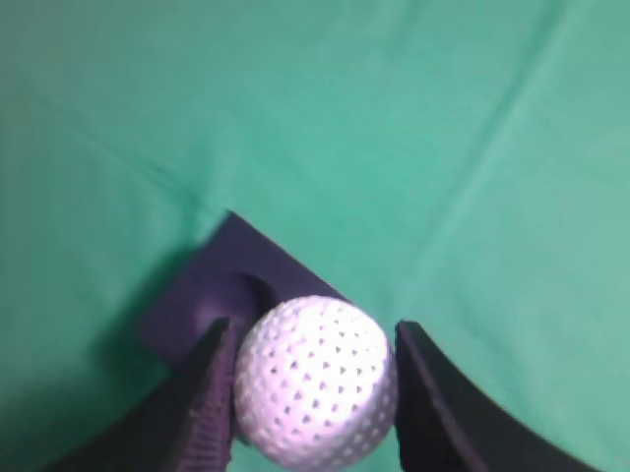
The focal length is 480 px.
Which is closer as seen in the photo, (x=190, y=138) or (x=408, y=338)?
(x=408, y=338)

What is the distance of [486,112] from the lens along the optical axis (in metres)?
0.280

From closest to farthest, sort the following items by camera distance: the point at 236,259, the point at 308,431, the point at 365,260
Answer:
the point at 308,431 < the point at 236,259 < the point at 365,260

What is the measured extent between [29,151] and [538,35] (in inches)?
12.43

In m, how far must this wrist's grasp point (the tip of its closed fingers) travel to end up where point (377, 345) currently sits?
0.023

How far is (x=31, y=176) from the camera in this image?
0.977 feet

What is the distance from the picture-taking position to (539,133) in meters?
0.274

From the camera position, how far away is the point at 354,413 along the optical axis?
0.094 meters

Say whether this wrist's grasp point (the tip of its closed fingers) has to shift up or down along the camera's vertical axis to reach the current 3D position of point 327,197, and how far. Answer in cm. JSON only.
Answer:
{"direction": "up", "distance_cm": 3.7}

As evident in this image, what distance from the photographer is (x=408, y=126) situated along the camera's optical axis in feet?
0.915

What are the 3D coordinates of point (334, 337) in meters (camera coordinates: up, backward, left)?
(-0.025, -0.100, -0.004)

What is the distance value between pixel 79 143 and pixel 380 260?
7.73 inches

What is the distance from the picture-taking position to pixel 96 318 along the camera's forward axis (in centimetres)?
27.5

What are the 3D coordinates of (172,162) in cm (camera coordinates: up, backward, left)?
(3.3, -28.8, 8.6)

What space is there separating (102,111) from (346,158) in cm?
15.4

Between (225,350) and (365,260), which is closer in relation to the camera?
(225,350)

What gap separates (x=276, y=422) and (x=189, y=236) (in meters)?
0.196

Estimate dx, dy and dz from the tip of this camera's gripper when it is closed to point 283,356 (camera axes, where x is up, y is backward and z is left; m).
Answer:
(-0.003, 0.023, 0.006)

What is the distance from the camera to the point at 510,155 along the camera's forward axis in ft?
0.901

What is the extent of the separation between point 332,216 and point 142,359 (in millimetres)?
130

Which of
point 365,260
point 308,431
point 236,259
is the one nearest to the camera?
point 308,431

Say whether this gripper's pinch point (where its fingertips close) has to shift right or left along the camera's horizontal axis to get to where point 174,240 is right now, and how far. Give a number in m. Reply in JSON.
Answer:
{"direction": "left", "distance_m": 0.081}

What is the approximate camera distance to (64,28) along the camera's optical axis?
0.315 meters

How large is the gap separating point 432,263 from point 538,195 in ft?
0.228

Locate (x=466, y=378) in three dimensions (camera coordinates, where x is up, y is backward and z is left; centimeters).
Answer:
(-3.0, -9.0, -2.8)

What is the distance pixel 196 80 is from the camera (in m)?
0.297

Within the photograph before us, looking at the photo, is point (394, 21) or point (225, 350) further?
point (394, 21)
